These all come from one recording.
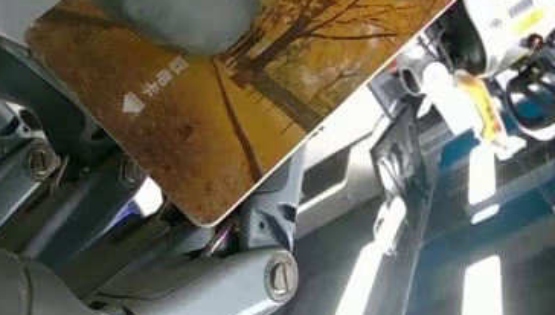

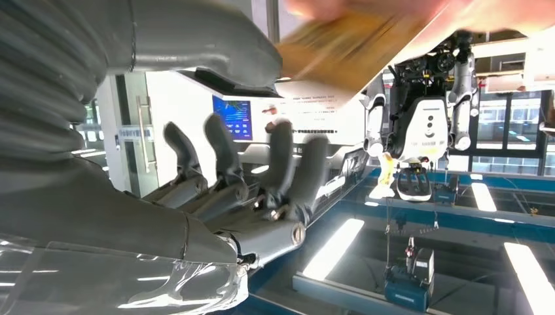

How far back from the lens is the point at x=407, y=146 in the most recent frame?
Approximately 1.76 metres.
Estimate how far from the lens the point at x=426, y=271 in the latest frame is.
About 1.82 metres from the camera.
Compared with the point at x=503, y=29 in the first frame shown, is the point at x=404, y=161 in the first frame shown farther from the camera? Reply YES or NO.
YES.
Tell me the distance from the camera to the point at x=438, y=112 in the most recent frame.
It's roughly 1.72 metres from the lens.
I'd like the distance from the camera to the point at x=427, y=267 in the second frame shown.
1.81 metres, roughly.
